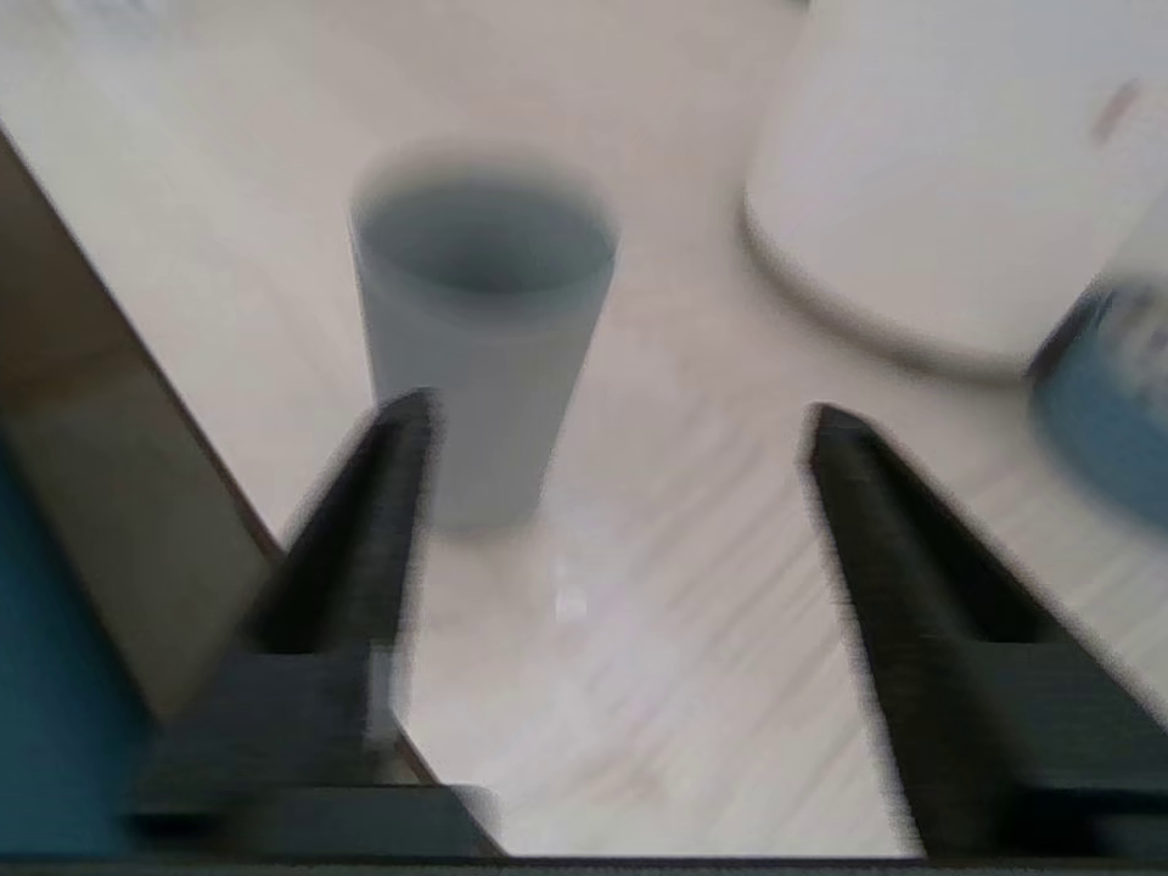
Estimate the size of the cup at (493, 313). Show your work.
Actual size ≈ 12.0 cm
Edges: (474, 173), (521, 521)
Size in pixels = √((521 - 474)² + (521 - 173)²) = 351 px
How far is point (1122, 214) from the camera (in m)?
0.31
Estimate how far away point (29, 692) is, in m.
0.49
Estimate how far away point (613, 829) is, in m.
0.23
